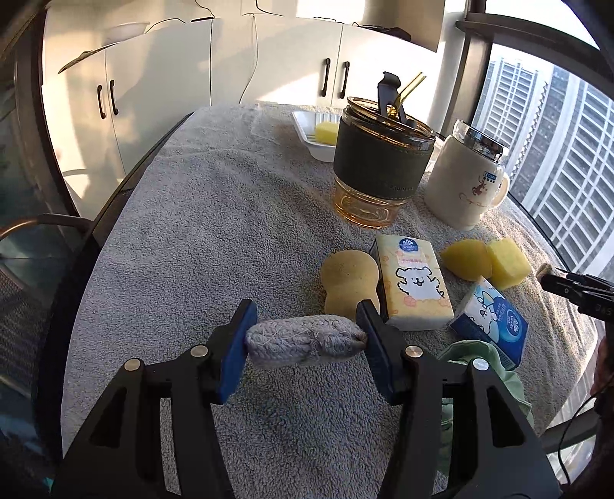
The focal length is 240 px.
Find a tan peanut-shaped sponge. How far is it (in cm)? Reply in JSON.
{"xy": [347, 278], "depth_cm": 14.1}
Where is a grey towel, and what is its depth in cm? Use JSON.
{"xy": [215, 215], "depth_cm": 21.7}
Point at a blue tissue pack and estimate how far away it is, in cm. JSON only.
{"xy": [489, 321], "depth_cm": 13.1}
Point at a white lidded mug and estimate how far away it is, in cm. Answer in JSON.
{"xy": [466, 184], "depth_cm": 21.2}
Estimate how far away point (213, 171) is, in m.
0.273
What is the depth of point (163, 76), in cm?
48.5
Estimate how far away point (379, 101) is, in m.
0.170
